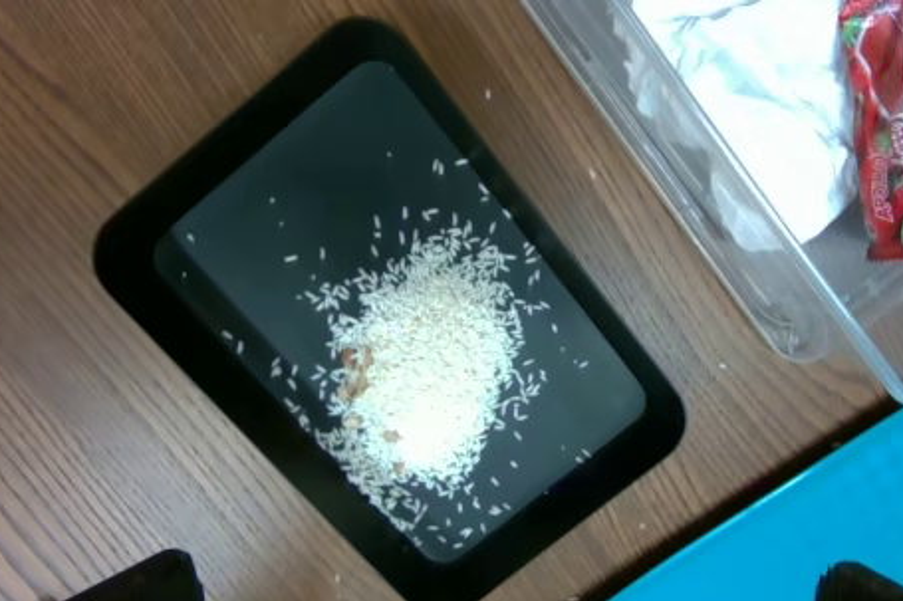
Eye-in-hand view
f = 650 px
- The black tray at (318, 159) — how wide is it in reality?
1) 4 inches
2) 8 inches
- 2) 8 inches
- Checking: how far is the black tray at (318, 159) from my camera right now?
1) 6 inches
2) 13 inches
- 2) 13 inches
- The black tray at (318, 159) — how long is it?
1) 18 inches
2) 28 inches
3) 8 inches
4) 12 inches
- 4) 12 inches
